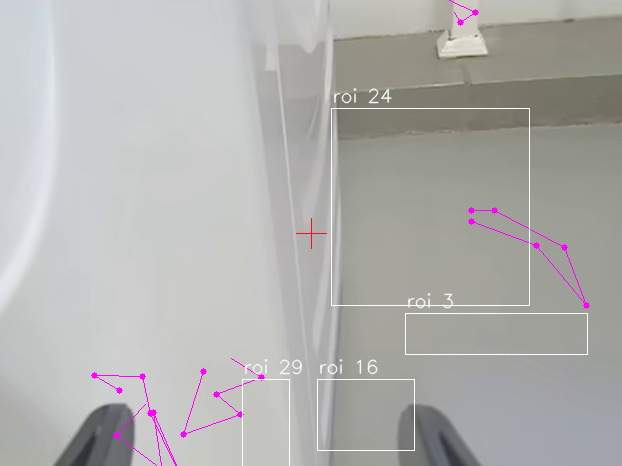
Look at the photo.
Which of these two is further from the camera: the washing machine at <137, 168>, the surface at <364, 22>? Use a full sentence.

When the washing machine at <137, 168> and the surface at <364, 22> are compared by camera distance, the farther is the surface at <364, 22>.

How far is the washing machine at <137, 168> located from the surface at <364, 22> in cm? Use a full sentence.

distance from the washing machine at <137, 168> to the surface at <364, 22> is roughly 84.9 cm

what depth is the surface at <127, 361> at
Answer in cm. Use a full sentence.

Relative to the camera, the surface at <127, 361> sits at a depth of 30.1 cm.

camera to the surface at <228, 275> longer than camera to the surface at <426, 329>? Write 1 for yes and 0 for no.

0

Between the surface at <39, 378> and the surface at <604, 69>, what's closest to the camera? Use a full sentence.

Of the surface at <39, 378> and the surface at <604, 69>, the camera is closer to the surface at <39, 378>.

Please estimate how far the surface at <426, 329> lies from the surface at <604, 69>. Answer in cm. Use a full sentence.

Taking depth into account, the surface at <426, 329> and the surface at <604, 69> are 48.7 cm apart.

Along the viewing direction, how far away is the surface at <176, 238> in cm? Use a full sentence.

The depth of the surface at <176, 238> is 26.1 cm.

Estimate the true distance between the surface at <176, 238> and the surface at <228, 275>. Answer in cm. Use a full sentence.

distance from the surface at <176, 238> to the surface at <228, 275> is roughly 2.6 cm

